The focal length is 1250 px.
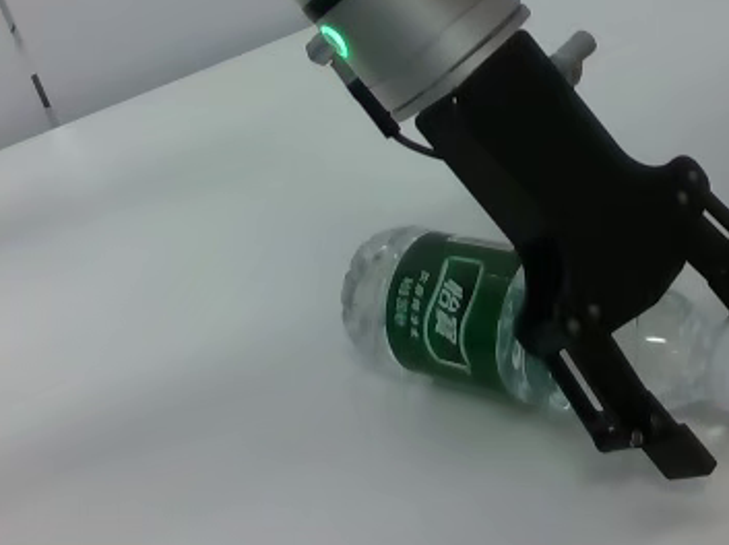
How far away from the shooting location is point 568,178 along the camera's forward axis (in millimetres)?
384

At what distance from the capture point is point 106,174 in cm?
80.3

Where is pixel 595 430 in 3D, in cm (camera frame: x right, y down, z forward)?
(7.4, 5.1, 40.3)

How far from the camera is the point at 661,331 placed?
0.446m

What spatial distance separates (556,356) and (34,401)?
295 millimetres

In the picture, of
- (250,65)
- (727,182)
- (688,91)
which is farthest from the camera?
(250,65)

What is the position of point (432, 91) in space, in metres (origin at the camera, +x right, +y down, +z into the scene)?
(0.021, -0.055, 0.375)

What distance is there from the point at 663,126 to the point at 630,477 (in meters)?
0.271

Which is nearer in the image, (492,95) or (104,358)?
(492,95)

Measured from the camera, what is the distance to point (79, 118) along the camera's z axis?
919mm

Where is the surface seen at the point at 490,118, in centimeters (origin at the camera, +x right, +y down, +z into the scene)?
(3.8, -4.7, 37.6)

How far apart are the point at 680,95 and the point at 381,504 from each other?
33.1cm

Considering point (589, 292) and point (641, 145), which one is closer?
point (589, 292)

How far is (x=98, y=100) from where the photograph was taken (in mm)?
919

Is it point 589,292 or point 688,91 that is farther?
point 688,91

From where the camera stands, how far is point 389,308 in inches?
19.61

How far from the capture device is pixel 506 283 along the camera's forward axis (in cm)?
46.9

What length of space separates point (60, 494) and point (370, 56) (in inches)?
10.04

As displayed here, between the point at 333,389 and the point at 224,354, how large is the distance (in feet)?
0.234

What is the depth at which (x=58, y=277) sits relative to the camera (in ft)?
2.295

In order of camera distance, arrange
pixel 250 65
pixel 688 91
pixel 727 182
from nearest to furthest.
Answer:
pixel 727 182 < pixel 688 91 < pixel 250 65

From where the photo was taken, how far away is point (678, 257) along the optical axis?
15.74 inches

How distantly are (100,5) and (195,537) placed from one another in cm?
51.2
